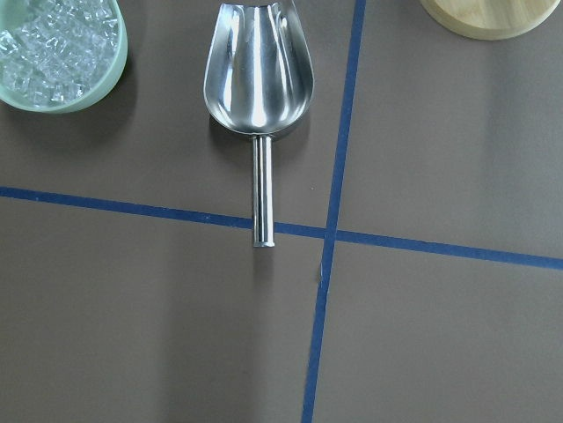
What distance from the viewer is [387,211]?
0.383 meters

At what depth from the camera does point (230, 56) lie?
1.224 feet

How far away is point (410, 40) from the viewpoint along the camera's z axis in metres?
0.393

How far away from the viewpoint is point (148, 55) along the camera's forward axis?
0.401 metres

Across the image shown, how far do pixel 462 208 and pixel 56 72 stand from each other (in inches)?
15.39

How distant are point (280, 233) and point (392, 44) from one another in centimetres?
21.3

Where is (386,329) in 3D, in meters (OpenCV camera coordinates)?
(0.096, 0.110, 0.377)

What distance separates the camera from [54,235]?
1.291 ft

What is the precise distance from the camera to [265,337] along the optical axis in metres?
0.381

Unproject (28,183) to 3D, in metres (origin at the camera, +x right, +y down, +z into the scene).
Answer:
(-0.249, -0.026, 0.398)

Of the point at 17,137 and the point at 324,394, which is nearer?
the point at 324,394

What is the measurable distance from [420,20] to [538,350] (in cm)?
32.8

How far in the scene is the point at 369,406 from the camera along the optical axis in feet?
1.225

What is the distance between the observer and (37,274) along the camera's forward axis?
39.2 centimetres

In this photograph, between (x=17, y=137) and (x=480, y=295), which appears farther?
(x=17, y=137)

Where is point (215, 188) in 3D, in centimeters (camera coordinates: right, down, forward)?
(-6.4, -2.1, 39.1)

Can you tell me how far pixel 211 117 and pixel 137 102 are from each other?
0.245 feet

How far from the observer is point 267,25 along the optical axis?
14.95 inches

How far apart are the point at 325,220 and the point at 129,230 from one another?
188 mm

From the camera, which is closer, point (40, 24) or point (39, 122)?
point (40, 24)

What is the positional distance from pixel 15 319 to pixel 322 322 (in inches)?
11.59
